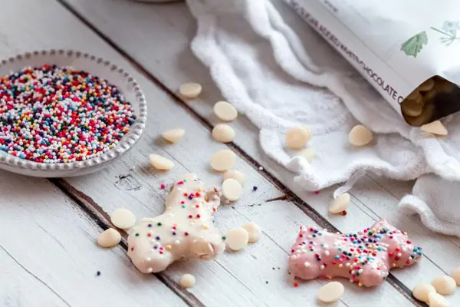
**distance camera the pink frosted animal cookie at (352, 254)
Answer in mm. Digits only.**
430

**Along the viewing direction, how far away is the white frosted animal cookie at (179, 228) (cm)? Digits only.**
42.8

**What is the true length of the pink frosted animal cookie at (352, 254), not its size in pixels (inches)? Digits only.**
2.0

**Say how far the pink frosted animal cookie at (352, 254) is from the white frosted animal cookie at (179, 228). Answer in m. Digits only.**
0.067

